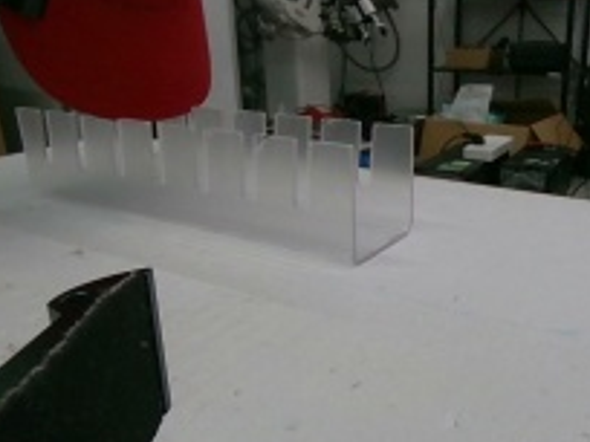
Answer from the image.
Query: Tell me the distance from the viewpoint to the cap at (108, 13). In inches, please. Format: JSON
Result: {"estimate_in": 16.0}
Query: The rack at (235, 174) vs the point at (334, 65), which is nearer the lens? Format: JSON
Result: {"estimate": "rack at (235, 174)"}
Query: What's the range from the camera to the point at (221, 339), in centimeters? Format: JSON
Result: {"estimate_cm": 27.8}
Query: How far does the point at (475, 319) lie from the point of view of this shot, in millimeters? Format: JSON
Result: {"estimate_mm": 276}
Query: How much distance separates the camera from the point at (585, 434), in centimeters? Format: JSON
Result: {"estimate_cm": 19.3}
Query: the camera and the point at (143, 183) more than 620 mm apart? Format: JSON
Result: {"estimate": false}
